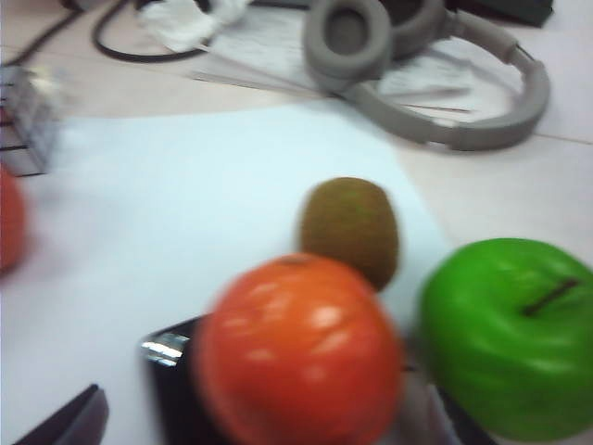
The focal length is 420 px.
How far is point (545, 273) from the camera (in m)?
0.164
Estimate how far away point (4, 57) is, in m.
0.443
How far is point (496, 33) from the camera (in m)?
0.386
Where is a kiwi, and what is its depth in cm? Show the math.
Position in the image: (348, 226)
Edges: (308, 201), (398, 249)
Apparent size = √((398 - 308)² + (249 - 201)²) = 102 px
Physical size ≈ 5.3 cm
Depth = focal length · physical size / apparent size = 420 · 5.3 / 102 = 21.8 cm
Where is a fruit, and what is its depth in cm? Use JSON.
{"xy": [295, 362], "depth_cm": 13.0}
